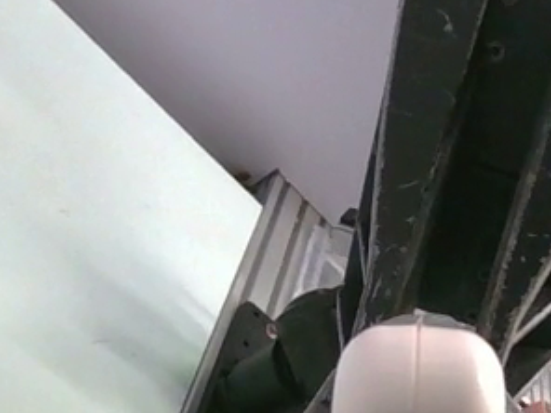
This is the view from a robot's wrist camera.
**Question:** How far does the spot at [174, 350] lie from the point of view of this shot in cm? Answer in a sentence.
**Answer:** The spot at [174, 350] is at a depth of 64.4 centimeters.

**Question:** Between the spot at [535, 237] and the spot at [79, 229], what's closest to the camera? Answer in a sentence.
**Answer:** Checking the spot at [535, 237] against the spot at [79, 229], the one with less depth is the spot at [535, 237].

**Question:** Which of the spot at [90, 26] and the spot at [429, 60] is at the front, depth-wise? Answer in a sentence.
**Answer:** Checking the spot at [90, 26] against the spot at [429, 60], the one with less depth is the spot at [429, 60].

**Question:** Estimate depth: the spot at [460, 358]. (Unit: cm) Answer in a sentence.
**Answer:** The distance between the lens and the spot at [460, 358] is 7.5 centimeters.

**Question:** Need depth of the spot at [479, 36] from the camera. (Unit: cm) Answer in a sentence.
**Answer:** The z-distance from the camera to the spot at [479, 36] is 20.0 centimeters.

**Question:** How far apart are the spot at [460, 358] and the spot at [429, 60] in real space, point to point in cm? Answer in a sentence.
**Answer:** The Euclidean distance from the spot at [460, 358] to the spot at [429, 60] measures 13.5 centimeters.

